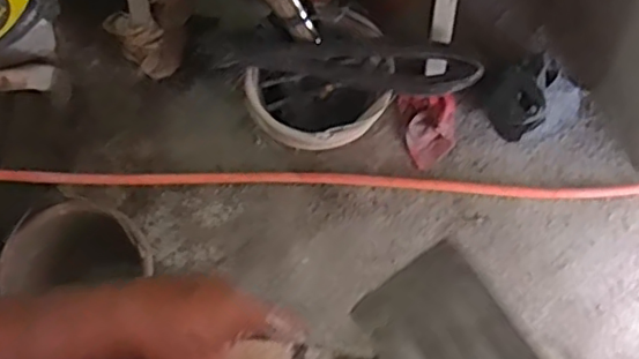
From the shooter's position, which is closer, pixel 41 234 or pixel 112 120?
pixel 41 234

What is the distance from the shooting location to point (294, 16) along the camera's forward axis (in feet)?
3.767

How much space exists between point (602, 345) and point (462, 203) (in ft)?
1.166

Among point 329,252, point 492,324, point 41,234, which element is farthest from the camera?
point 329,252

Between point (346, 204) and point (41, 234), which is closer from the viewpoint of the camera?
point (41, 234)

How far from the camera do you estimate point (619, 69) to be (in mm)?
1299

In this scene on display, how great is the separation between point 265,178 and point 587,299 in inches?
25.43

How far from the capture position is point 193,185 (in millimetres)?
1355

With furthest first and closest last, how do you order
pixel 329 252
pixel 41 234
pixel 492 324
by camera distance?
pixel 329 252 → pixel 41 234 → pixel 492 324

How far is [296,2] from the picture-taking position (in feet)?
3.763

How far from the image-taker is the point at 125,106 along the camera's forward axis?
1417 mm

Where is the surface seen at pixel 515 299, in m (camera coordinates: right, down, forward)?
(0.365, 0.222, 1.317)

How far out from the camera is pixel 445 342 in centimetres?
47.5

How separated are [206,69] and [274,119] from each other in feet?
0.473

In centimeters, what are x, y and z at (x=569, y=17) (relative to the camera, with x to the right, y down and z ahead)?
(48.6, -31.8, 134.9)

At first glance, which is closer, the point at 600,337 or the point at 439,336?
the point at 439,336

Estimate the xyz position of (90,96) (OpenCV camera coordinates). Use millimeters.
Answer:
(-473, -174, 1425)

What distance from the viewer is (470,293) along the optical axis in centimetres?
45.7

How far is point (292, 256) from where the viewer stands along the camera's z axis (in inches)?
52.14

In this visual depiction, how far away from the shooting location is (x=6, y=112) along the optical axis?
1344mm

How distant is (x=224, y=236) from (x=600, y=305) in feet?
2.338

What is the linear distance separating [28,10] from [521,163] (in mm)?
971

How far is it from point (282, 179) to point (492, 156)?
41.2 centimetres
